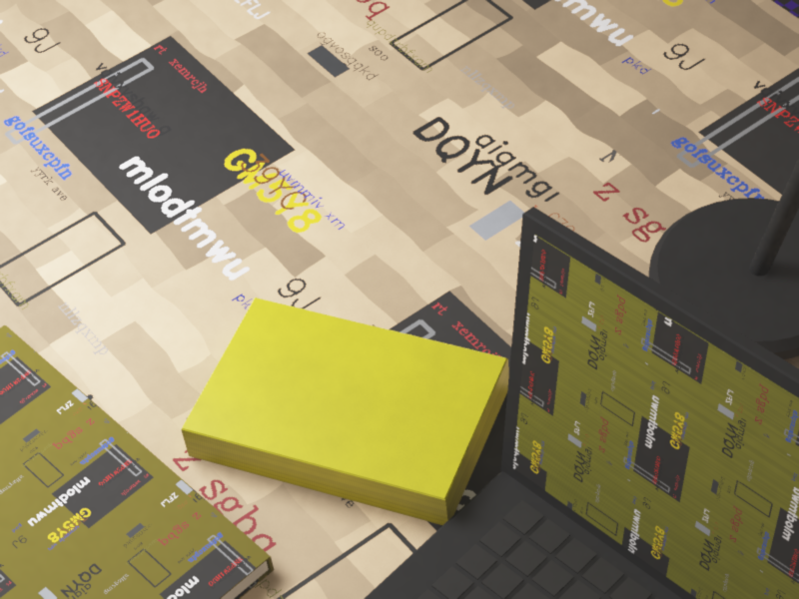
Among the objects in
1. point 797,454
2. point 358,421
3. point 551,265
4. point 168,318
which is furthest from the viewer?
point 168,318

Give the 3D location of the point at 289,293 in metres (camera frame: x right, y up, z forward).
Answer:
(-0.069, 0.004, 1.183)

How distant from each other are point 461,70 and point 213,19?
0.19 meters

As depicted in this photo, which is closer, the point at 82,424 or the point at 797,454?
the point at 797,454

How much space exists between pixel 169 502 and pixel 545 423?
0.22 m

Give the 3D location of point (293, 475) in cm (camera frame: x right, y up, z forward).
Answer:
(-6.0, -10.0, 107.8)

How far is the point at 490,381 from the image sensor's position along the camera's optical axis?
1.09m

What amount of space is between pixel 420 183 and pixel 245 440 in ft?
0.81

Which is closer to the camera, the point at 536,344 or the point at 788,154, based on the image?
the point at 536,344

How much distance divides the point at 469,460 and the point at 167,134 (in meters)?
0.36

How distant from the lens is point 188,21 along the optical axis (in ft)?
4.47

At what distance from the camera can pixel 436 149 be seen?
1255mm

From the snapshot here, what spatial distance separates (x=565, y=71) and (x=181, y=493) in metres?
0.42

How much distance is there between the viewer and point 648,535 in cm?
99.4

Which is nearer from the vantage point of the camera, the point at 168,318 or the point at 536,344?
the point at 536,344

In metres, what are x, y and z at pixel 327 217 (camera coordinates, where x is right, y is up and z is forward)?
(-0.047, 0.053, 1.223)

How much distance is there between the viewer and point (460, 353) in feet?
3.62

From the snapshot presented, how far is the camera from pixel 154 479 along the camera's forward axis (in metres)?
1.08

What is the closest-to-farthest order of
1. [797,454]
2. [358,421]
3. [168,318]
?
[797,454] → [358,421] → [168,318]

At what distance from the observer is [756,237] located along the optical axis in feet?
3.79

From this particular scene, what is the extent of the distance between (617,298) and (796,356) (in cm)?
23.8

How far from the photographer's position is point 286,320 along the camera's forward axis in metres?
1.13

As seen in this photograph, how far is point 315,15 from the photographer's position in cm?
135.5
